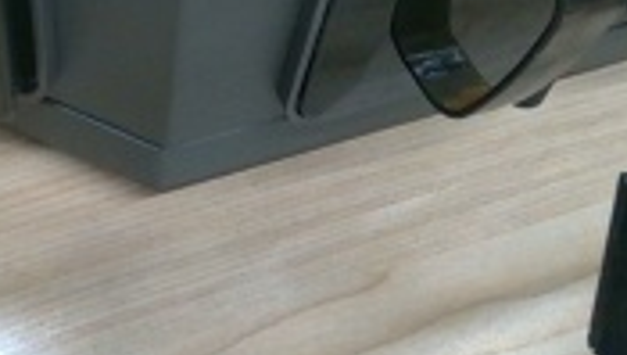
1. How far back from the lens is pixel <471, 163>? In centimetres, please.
24.4 cm
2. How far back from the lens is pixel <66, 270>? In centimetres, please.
19.7 cm
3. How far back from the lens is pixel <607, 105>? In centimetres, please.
26.8 cm
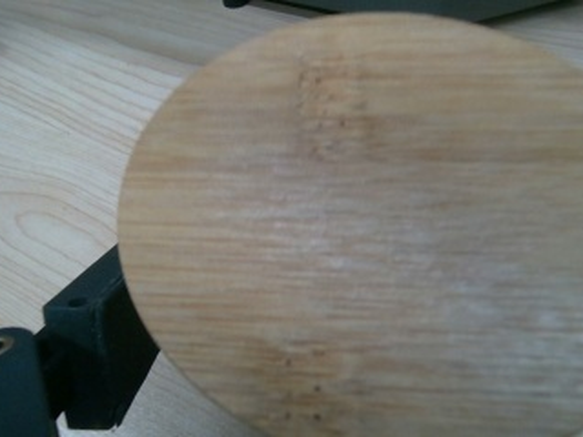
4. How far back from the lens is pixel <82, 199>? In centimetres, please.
16.7 cm
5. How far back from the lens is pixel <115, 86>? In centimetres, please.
20.7 cm
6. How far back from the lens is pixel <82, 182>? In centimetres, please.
17.2 cm
